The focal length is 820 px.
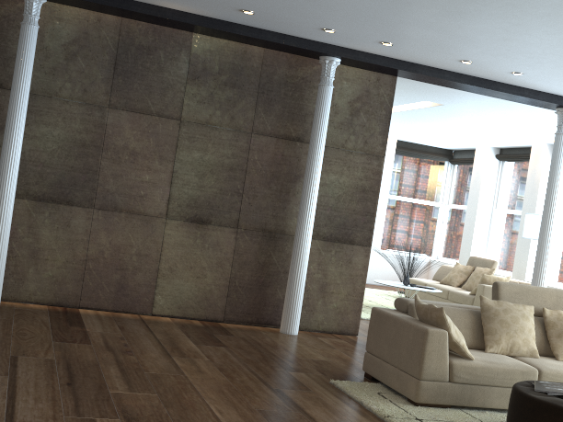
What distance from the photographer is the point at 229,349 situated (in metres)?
7.08

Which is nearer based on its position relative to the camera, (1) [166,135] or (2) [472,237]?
(1) [166,135]

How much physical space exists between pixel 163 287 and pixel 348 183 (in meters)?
2.27

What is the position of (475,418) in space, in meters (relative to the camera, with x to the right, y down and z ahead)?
(1.37, 1.47, 5.71)

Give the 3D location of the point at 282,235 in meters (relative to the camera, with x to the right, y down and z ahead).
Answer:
(0.02, 0.26, 8.67)

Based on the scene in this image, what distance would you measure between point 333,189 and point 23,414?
198 inches

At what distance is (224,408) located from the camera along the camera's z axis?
5.08 m

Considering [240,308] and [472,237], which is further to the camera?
[472,237]

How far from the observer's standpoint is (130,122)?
26.7 feet

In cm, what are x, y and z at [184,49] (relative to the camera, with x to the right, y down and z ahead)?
(-98, -163, 826)

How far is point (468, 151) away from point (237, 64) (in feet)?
29.9

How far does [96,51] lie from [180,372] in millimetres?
3608

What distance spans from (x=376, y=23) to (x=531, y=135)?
6.58m

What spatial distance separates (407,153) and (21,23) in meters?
10.4

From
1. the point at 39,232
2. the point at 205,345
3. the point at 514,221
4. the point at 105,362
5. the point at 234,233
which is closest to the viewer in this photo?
the point at 105,362

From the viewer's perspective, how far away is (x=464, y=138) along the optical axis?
14639mm

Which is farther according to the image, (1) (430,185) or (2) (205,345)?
(1) (430,185)

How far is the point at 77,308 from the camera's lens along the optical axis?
26.6 ft

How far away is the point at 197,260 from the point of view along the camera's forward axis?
8409 millimetres

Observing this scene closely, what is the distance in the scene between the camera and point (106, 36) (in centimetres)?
803

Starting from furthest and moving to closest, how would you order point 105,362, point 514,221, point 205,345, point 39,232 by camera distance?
1. point 514,221
2. point 39,232
3. point 205,345
4. point 105,362

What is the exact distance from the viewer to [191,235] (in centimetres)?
838

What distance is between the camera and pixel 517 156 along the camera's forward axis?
14649mm
